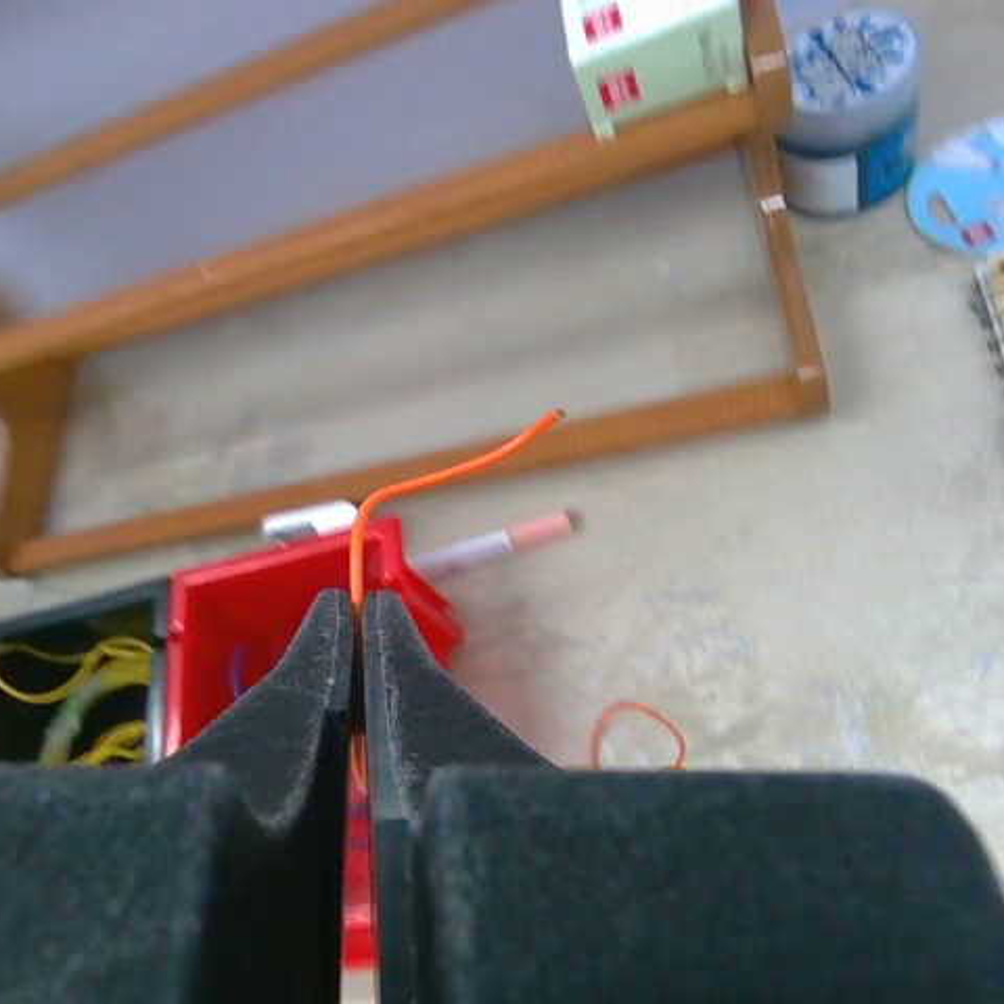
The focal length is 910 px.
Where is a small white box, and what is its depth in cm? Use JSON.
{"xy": [655, 51], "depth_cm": 30.3}
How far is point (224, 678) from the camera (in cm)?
44.2
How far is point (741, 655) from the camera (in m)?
0.388
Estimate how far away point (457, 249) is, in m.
0.555
